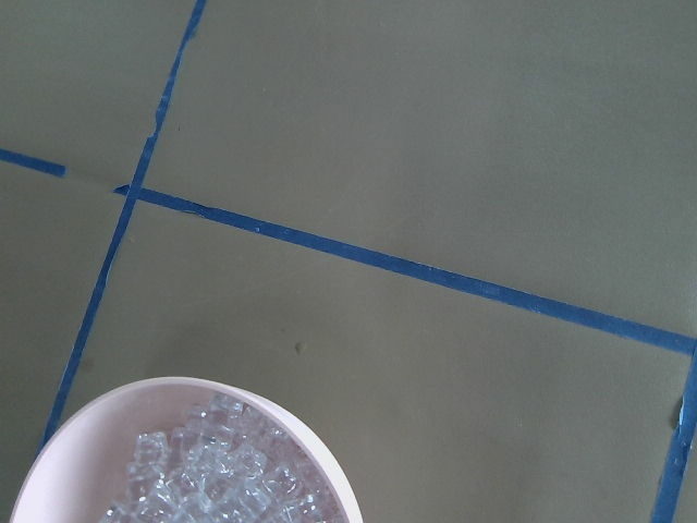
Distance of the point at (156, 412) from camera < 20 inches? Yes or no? Yes.
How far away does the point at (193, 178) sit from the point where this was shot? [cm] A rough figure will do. 39 centimeters.
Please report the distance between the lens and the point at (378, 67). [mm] 363 millimeters.
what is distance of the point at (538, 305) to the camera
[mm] 313 millimeters.
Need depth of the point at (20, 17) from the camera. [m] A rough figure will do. 0.46 meters.
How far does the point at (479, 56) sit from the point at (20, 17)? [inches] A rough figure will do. 16 inches.
